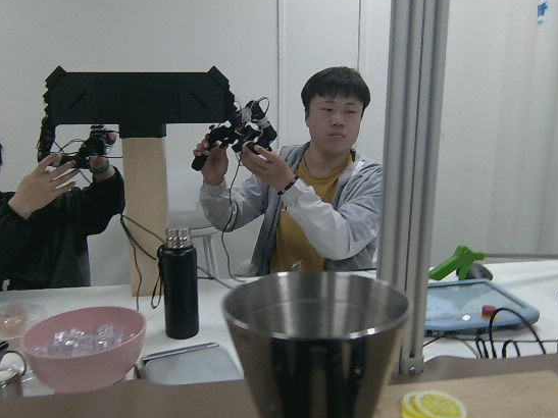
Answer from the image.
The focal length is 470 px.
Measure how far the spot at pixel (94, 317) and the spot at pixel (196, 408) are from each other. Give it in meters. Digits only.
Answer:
0.39
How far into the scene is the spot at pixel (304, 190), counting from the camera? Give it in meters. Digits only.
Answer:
1.26
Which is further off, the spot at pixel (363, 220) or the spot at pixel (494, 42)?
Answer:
spot at pixel (494, 42)
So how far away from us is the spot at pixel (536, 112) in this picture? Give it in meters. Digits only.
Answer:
2.35
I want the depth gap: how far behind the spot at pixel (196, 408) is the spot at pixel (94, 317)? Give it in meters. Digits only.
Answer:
0.31
